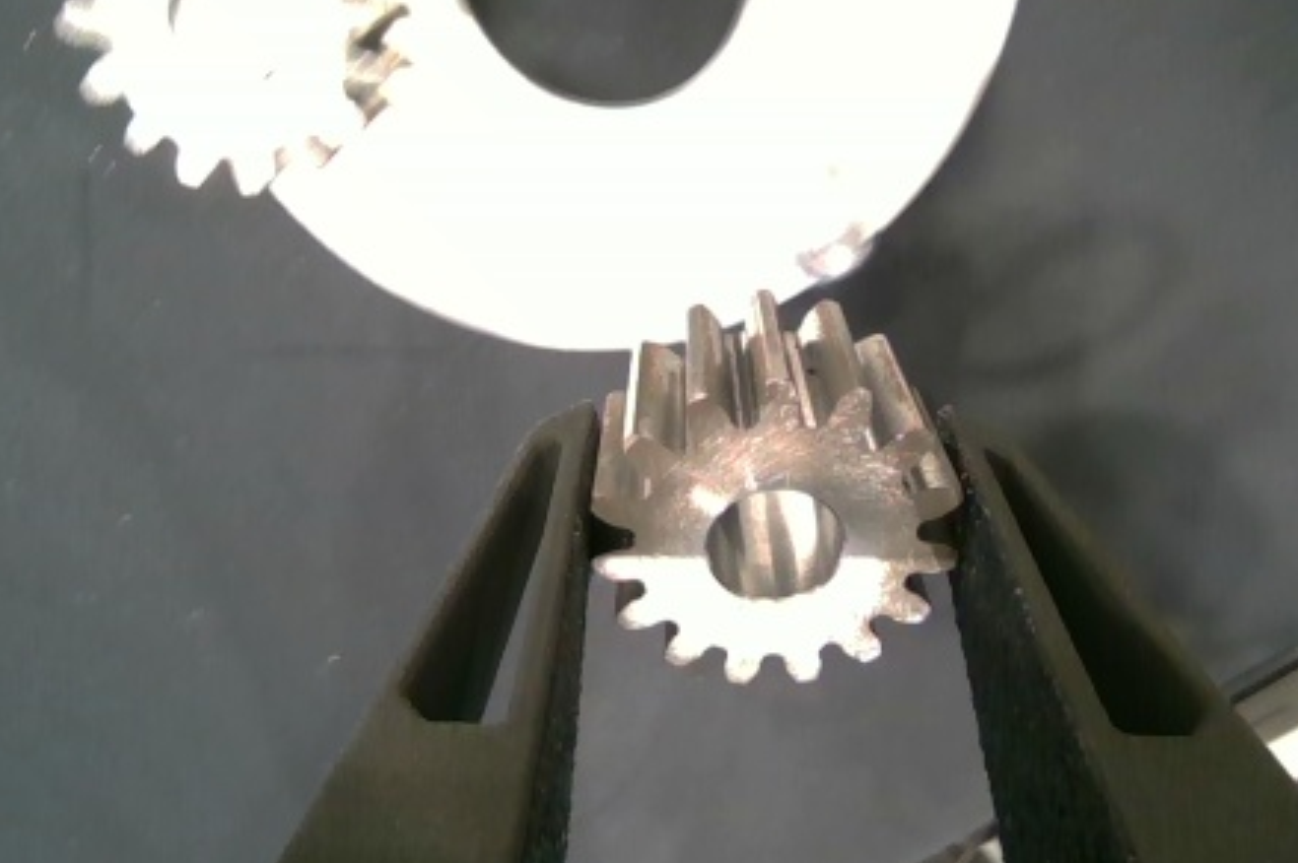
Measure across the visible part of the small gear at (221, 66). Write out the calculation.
True span ≈ 4.1 cm
Opposite edges: (93, 66), (397, 66)
Span in pixels = 397 - 93 = 304 px
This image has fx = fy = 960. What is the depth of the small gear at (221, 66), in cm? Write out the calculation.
Distance from the camera = focal length × true span / span in pixels = 960 × 4.1 / 304 = 12.9 cm
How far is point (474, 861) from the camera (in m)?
0.07
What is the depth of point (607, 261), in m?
0.18
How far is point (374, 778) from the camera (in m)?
0.07
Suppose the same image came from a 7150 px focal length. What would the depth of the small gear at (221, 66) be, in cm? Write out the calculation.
Distance from the camera = focal length × true span / span in pixels = 7150 × 4.1 / 304 = 96.4 cm
